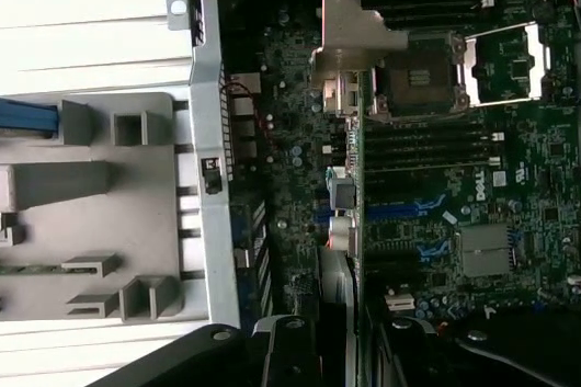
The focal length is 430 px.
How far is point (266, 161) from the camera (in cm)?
37.9
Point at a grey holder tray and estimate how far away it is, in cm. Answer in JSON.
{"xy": [130, 195], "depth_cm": 39.6}
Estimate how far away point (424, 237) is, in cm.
38.7
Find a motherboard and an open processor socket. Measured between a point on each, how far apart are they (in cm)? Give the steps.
Motherboard: pixel (513, 161), depth ≈ 38.6 cm
Open processor socket: pixel (436, 74), depth ≈ 37.9 cm
Gap across the image ≈ 10.5 cm
Depth gap = 38.6 - 37.9 = 0.7 cm
Distance = √(gap across the image² + depth gap²) = √(10.5² + 0.7²) = 10.5 cm
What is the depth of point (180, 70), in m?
0.40
